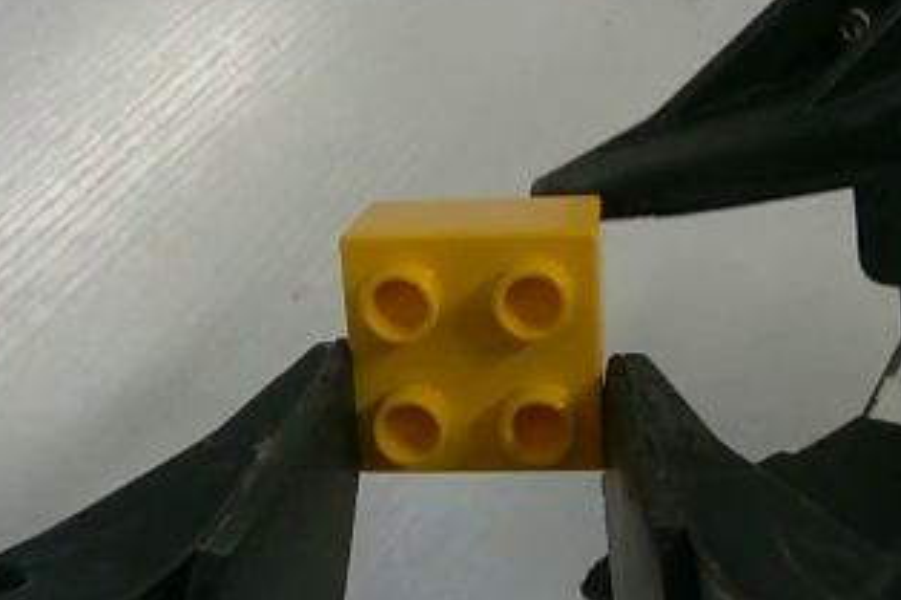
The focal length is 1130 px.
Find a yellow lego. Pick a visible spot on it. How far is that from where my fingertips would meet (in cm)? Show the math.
Where the fingertips would meet: at (477, 374), depth: about 14.9 cm
Yellow lego: at (472, 294), depth: about 13.7 cm
Ahead = object depth - fingertip depth = 13.7 - 14.9 = -1.2 cm
Right of the fingertips: about 0.0 cm
Down from the fingertips: about -1.1 cm
Distance = sqrt(ahead^2 + right^2 + down^2) = sqrt((-1.2)^2 + 0.0^2 + (-1.1)^2) = 1.6 cm
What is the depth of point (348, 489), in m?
0.136
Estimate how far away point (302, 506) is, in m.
0.108
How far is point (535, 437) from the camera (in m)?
0.141
